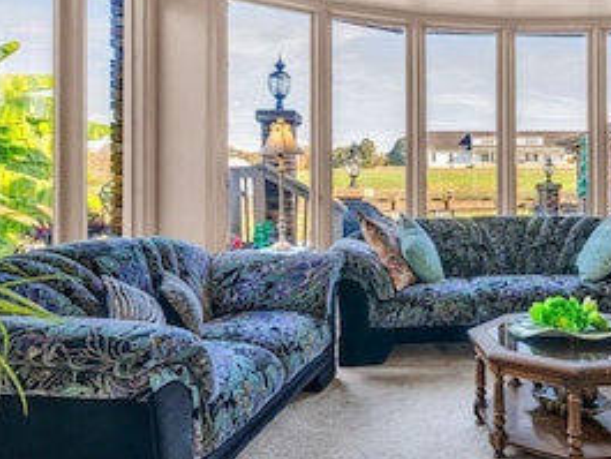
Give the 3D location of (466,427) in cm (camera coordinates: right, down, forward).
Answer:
(72, 87, 303)

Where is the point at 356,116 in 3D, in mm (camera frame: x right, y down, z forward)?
(413, -880, 5357)

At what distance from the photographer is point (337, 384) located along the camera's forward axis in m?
3.84

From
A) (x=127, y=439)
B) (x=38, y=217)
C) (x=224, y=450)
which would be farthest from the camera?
(x=38, y=217)

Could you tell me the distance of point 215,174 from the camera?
4879 mm

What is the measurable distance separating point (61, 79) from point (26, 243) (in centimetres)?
81

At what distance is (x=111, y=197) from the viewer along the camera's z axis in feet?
14.4

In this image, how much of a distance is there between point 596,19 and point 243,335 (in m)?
4.06

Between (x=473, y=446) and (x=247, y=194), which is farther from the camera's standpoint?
(x=247, y=194)

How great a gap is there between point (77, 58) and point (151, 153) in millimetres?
1203

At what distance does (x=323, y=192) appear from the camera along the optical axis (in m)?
5.29

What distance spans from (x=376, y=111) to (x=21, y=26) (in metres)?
2.75

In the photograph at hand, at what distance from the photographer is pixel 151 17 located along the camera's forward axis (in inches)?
188

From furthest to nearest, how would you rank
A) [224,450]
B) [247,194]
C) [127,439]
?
[247,194], [224,450], [127,439]

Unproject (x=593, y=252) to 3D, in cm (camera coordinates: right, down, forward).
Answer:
(183, 15, 414)

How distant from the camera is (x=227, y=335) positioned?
9.91 ft

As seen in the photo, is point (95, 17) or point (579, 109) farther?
point (579, 109)

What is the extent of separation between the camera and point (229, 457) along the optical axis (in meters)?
2.52

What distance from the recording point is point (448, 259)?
4748 millimetres

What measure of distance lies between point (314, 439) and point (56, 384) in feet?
4.21

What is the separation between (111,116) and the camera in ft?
14.4

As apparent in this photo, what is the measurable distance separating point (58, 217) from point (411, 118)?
2740 mm

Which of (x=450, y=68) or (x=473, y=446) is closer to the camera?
(x=473, y=446)
